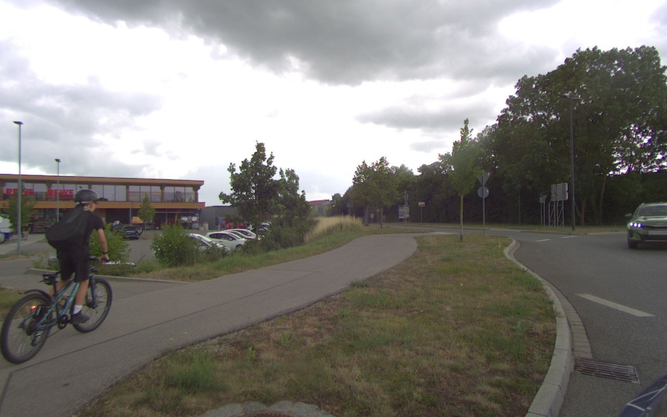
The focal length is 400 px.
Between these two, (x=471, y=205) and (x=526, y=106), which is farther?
(x=471, y=205)

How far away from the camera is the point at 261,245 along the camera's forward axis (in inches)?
888

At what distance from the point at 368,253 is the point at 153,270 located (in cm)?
658

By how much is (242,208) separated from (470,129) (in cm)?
1150

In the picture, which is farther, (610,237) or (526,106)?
(526,106)

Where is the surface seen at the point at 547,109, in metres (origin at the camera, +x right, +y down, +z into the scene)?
(23.39, -10.39, 45.20)

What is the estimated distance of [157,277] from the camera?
350 inches

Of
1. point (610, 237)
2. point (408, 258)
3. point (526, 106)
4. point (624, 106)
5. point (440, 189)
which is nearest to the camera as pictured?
point (408, 258)

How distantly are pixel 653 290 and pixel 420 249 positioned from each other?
7691 millimetres

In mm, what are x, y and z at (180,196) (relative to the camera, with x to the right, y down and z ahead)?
(-26818, -2041, 69255)

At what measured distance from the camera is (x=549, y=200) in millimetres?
43149

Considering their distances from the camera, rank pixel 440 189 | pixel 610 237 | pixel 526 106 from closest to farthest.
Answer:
pixel 610 237, pixel 526 106, pixel 440 189

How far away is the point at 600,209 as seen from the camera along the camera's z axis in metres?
40.0

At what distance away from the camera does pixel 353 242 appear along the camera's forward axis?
17.7 m

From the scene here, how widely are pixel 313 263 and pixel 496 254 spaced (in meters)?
5.20

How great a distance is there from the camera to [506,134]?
41.8m

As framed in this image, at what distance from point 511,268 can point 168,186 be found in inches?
2674

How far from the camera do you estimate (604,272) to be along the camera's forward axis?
9178 millimetres

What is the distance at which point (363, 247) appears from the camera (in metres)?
15.1

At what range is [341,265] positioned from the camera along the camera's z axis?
33.5ft

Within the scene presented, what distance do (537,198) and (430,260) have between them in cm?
3823

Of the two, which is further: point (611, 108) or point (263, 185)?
point (611, 108)

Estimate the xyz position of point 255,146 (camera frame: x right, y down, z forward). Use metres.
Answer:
(-4.07, -3.11, 20.82)
